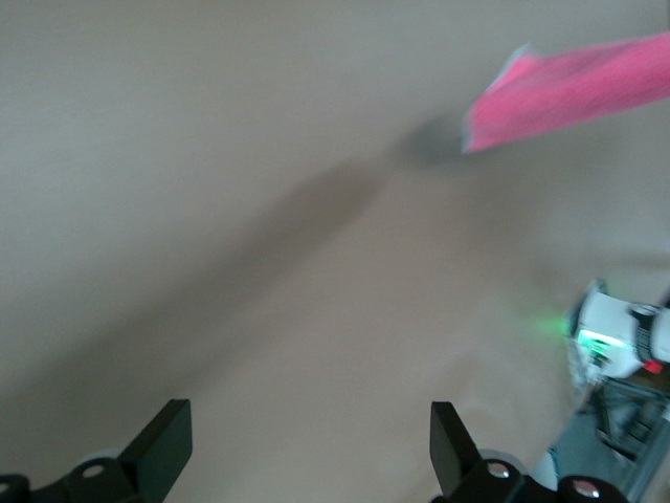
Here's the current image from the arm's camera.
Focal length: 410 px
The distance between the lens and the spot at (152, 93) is 16.0 in.
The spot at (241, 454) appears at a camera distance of 19.5 in.
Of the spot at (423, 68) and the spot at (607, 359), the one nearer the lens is the spot at (423, 68).
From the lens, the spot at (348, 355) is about 22.6 in away.
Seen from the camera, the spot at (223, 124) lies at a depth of 17.7 in.
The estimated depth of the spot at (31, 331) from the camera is 14.5 in.
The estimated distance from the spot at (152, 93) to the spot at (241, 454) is 16.6 in.
